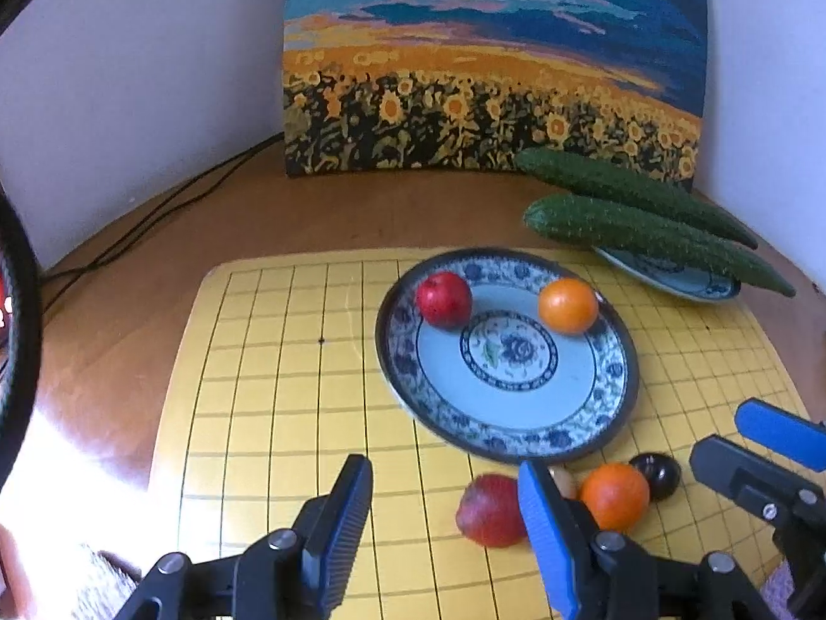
<question>Looking at the red apple, how wide is it? Answer in metres.</question>
<answer>0.031 m or so.</answer>
<question>Depth to the dark plum, please. Answer in metres.</question>
<answer>Estimated at 0.153 m.</answer>
<question>How far are the yellow grid mat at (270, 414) and the patterned plate at (510, 434) from each other? Answer in metres.</question>
<answer>It comes to 0.119 m.</answer>
